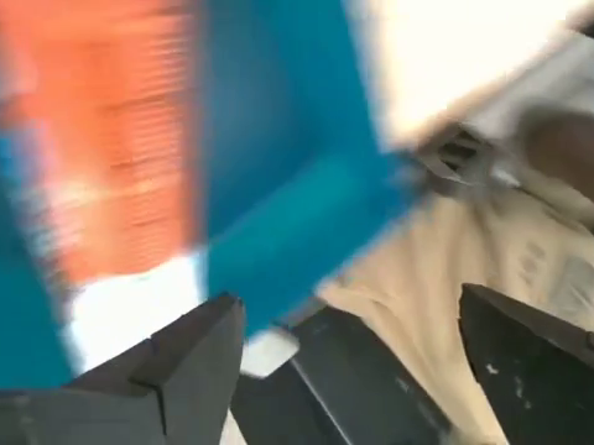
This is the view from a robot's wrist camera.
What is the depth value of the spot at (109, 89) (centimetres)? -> Roughly 11.3 cm.
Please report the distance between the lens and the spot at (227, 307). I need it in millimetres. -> Roughly 91 mm.
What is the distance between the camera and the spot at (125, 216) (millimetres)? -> Roughly 139 mm.
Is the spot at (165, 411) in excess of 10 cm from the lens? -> No.
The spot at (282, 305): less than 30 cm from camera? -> Yes.
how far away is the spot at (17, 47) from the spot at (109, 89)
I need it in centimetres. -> Roughly 2.2 cm.
